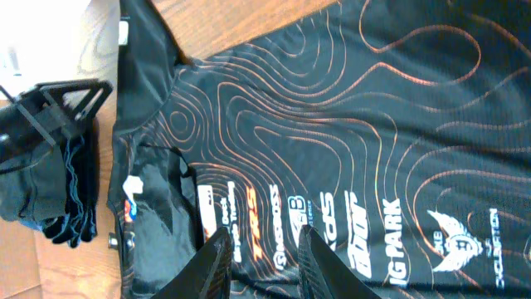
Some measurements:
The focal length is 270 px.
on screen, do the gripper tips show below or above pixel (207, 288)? above
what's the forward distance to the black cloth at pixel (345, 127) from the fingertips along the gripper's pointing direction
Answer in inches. 5.7
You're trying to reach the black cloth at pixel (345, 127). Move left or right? right
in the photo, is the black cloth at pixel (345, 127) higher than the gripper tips yes
